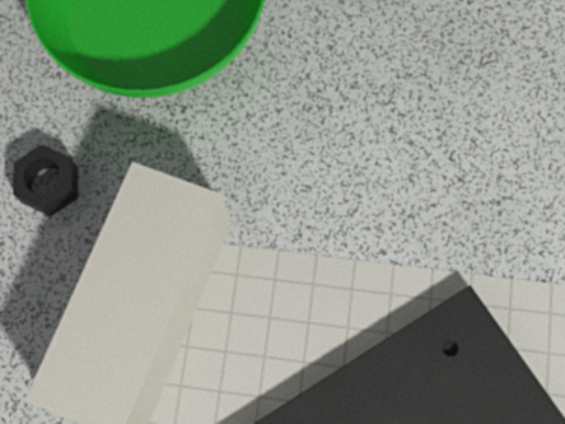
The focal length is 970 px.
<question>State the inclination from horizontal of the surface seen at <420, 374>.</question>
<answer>0 deg</answer>
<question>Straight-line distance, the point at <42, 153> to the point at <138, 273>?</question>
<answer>0.11 meters</answer>
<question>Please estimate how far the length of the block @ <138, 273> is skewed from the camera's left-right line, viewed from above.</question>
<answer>69 deg</answer>
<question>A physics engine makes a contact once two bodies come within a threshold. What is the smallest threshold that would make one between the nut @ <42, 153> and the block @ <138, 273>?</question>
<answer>0.04 meters</answer>
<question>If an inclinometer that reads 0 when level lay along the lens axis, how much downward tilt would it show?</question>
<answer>74 deg</answer>
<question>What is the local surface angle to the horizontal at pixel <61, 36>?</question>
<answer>55 deg</answer>
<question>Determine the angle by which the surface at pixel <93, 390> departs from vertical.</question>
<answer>90 deg</answer>
